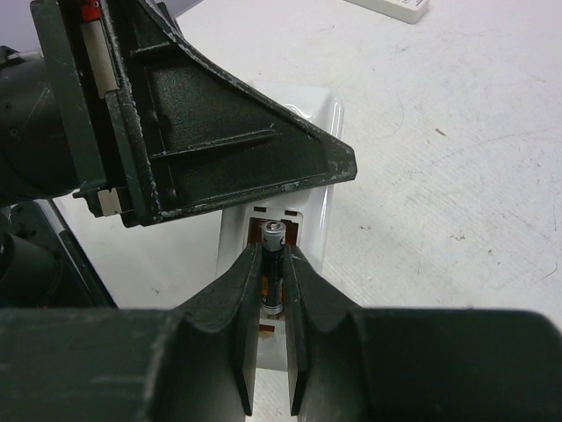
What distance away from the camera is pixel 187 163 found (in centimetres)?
13.3

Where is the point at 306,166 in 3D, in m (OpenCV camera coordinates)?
(0.011, -0.017, 0.136)

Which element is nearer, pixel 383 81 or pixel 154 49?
pixel 154 49

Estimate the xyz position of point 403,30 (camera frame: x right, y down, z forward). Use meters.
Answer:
(0.150, -0.216, 0.413)

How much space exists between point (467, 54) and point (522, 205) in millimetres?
188

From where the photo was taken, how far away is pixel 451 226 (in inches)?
11.85

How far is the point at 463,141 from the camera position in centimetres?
33.5

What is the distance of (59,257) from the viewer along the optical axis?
1.113 feet

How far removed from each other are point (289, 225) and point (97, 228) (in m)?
0.285

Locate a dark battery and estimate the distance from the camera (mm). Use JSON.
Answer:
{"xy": [273, 272], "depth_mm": 144}

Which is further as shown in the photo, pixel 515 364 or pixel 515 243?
pixel 515 243

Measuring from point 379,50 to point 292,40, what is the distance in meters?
0.109

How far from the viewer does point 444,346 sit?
32 mm

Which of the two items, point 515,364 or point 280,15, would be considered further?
point 280,15

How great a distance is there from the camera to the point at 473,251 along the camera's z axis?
289 millimetres

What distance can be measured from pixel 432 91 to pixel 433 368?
15.53 inches

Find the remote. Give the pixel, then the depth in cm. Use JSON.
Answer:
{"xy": [323, 189], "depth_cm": 15.1}

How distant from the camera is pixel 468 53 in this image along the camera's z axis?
0.383 meters

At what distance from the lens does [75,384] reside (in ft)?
0.098
